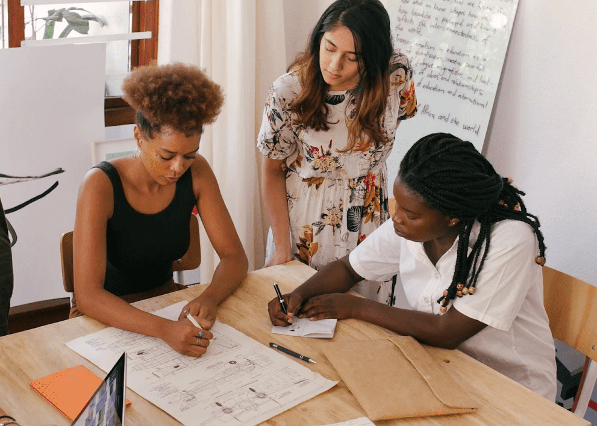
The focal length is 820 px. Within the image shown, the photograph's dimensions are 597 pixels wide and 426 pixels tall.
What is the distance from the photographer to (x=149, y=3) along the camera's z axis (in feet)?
11.6

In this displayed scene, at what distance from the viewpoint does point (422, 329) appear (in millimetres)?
1952

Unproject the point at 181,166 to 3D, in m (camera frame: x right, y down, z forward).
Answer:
(-0.30, -0.12, 2.07)

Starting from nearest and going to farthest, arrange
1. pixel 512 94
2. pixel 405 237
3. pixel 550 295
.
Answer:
pixel 405 237
pixel 550 295
pixel 512 94

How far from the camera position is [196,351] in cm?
180

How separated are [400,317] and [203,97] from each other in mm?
740

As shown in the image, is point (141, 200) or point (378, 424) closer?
point (378, 424)

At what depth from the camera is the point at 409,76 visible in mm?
2536

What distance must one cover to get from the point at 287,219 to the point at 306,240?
3.9 inches

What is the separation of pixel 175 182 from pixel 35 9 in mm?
1476

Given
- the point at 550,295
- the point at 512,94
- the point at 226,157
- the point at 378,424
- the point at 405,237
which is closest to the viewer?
the point at 378,424

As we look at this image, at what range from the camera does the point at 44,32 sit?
330 centimetres

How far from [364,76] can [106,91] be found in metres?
1.52

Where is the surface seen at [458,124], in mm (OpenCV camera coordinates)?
(590, -326, 3098)

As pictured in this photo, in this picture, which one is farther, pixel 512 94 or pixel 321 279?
pixel 512 94

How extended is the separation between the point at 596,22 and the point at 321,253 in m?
1.11

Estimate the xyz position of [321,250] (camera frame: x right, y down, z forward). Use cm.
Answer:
(7, 12, 265)

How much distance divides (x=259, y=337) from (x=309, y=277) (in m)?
0.38

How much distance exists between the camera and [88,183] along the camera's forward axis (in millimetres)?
2089

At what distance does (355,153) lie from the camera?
2.55 m

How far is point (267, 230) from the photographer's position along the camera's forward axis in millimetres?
3787

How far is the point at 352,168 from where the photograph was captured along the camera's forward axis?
2.58 meters

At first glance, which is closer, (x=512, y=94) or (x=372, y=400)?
(x=372, y=400)
